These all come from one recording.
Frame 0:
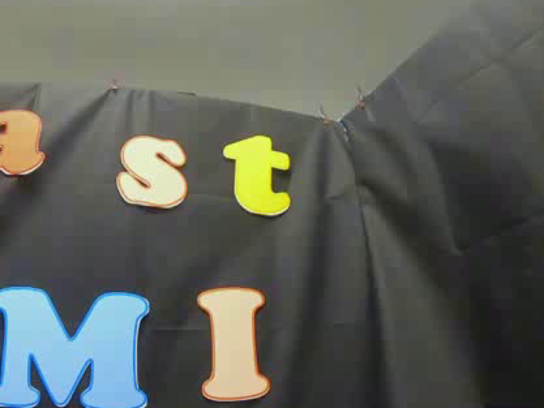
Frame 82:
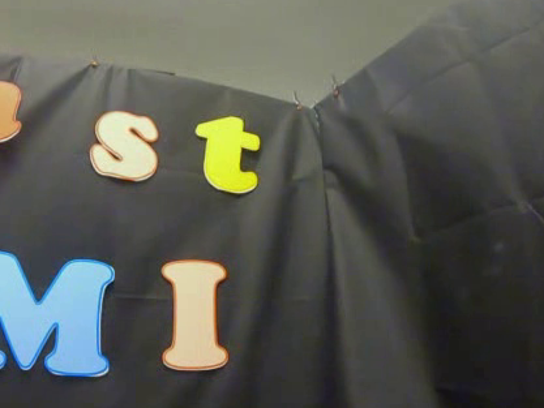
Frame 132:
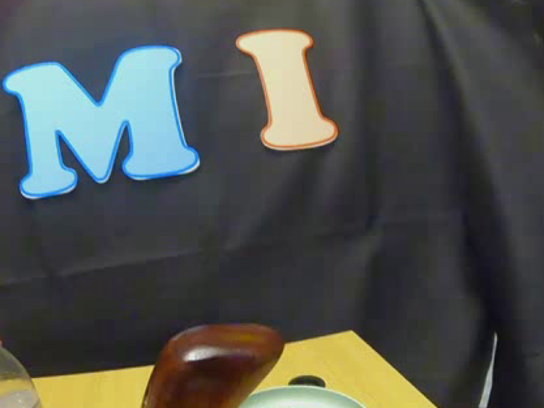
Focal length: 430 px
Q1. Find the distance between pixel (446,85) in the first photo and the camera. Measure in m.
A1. 0.96 m

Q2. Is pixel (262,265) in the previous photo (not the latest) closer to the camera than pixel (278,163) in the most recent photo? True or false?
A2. false

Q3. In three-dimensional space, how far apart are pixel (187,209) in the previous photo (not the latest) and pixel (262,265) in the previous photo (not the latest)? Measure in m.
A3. 0.27 m

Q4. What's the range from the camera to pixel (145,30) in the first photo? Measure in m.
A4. 2.47 m

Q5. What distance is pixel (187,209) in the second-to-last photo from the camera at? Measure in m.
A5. 1.13 m

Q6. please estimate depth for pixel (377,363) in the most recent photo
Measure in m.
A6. 0.61 m

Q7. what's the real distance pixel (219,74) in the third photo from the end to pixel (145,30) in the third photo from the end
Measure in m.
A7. 0.68 m

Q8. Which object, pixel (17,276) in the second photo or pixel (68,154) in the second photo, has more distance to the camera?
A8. pixel (68,154) in the second photo

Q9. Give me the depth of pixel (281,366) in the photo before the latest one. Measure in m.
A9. 0.98 m

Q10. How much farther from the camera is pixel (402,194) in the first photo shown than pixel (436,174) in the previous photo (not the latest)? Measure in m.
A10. 0.16 m

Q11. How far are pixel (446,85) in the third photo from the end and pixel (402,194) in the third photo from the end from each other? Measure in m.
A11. 0.36 m

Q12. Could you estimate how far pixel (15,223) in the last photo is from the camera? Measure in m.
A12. 0.71 m

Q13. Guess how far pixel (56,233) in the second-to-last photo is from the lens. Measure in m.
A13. 0.92 m

